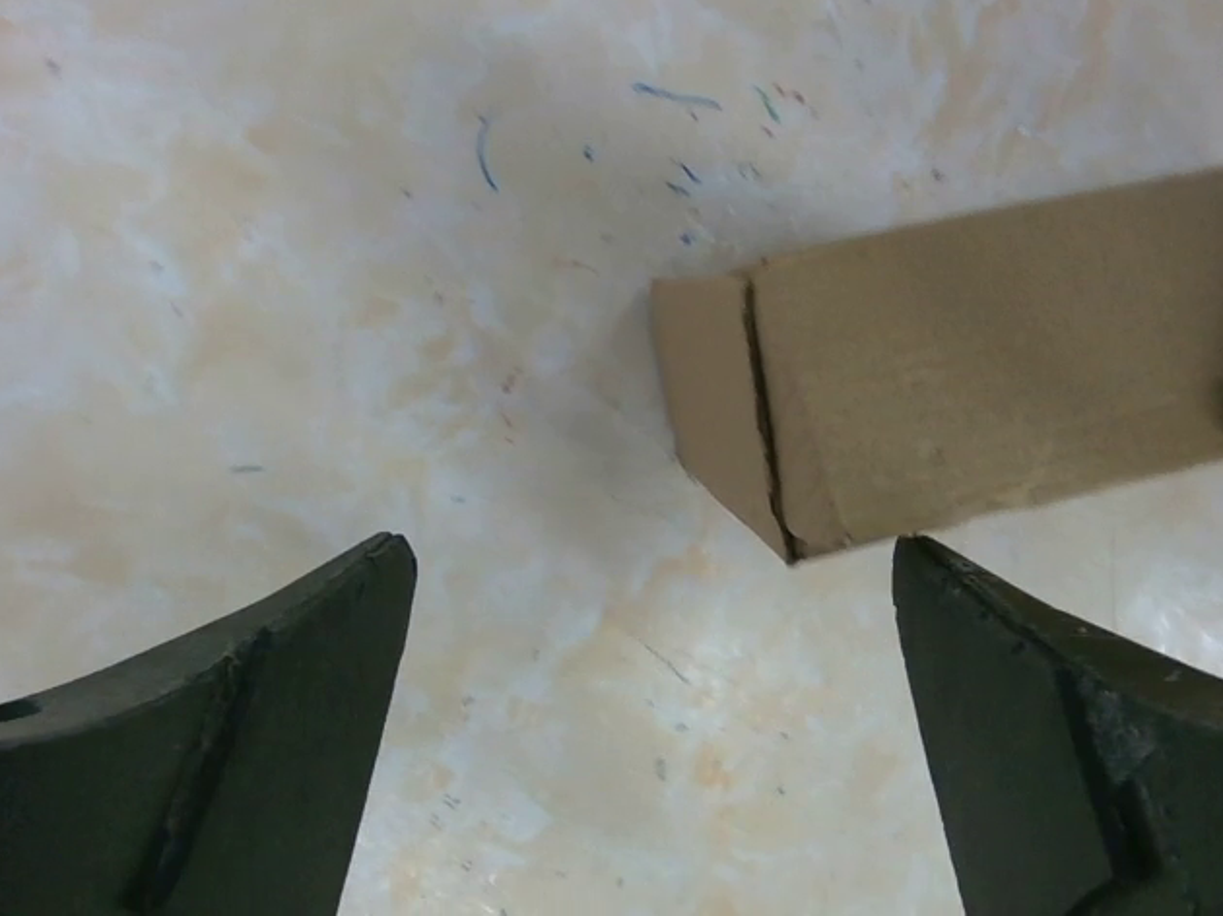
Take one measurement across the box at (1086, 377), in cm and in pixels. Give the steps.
Actual size ~ 5.0 cm
Edges: (1049, 201), (1110, 484)
Apparent size = sqrt((1110 - 1049)**2 + (484 - 201)**2) = 289 px
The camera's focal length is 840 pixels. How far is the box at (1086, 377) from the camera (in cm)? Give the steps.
Distance = focal length * actual size / apparent size = 840 * 5.0 / 289 = 14.5 cm
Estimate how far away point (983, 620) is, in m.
0.11
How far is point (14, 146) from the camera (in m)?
0.21
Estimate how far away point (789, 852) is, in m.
0.24
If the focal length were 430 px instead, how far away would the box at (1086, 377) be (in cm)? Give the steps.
Distance = focal length * actual size / apparent size = 430 * 5.0 / 289 = 7.4 cm
